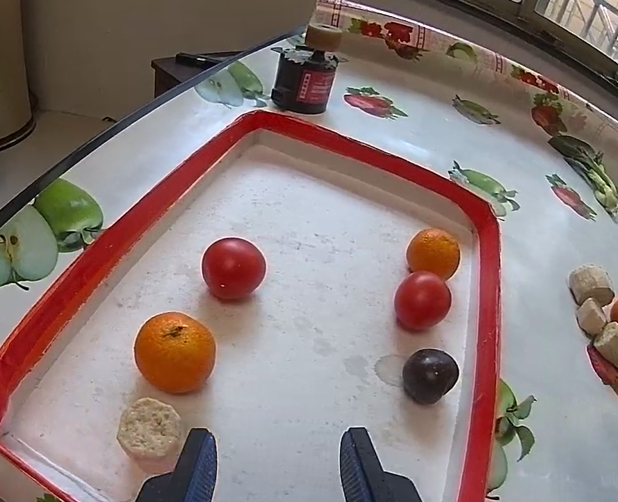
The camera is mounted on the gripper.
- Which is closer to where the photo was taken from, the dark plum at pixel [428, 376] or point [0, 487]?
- point [0, 487]
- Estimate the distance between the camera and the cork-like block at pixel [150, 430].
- about 5.3 inches
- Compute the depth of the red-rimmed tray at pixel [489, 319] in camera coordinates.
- about 9.2 inches
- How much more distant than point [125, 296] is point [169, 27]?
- about 48.8 inches
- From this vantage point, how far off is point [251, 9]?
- about 53.3 inches
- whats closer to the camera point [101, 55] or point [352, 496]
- point [352, 496]
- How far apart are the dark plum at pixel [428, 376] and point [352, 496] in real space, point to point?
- about 4.3 inches
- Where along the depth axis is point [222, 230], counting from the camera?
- about 10.3 inches
